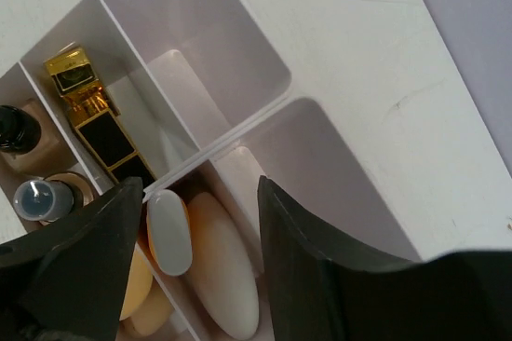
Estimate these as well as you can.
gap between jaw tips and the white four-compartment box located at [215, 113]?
13.9cm.

